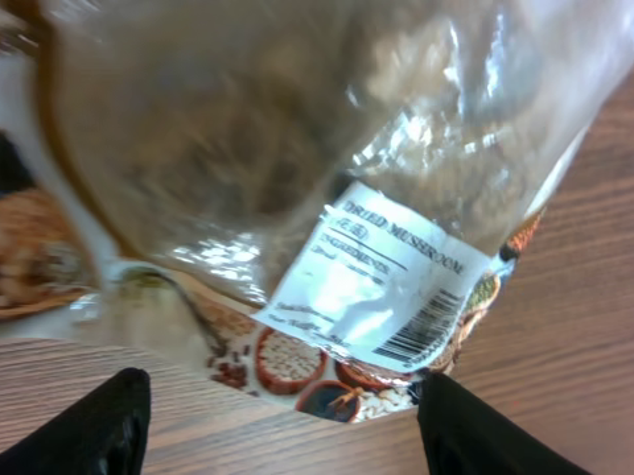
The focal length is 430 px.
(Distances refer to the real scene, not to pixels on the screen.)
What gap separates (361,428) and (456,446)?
0.381 feet

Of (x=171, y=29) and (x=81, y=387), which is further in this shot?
(x=81, y=387)

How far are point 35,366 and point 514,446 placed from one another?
0.132 m

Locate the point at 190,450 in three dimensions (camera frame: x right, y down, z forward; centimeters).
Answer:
(-5.1, 8.6, 16.9)

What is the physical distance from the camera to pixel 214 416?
15.9 cm

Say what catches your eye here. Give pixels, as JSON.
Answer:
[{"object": "barcode", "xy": [424, 327]}]

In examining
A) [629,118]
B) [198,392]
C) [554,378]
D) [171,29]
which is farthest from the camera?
[554,378]

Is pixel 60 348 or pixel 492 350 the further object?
pixel 492 350

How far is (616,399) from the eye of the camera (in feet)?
0.702

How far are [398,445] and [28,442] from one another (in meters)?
0.174

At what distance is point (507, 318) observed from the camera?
16.0 centimetres

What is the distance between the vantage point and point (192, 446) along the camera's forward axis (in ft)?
0.550

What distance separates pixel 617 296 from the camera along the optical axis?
0.166m

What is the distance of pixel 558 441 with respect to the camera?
229 mm

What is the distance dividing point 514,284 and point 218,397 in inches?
4.37

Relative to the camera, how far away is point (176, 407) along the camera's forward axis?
15.1cm

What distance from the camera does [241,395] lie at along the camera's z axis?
15.5cm

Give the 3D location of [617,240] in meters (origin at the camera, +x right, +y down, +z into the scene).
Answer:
(0.099, 0.001, 0.148)
